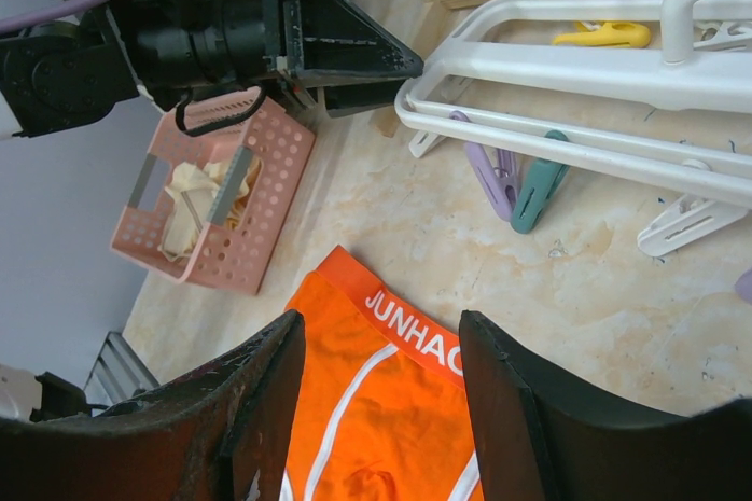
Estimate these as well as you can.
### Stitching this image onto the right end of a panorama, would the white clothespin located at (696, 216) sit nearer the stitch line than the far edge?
no

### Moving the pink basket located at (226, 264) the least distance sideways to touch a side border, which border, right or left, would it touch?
left

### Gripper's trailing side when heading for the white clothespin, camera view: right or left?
left

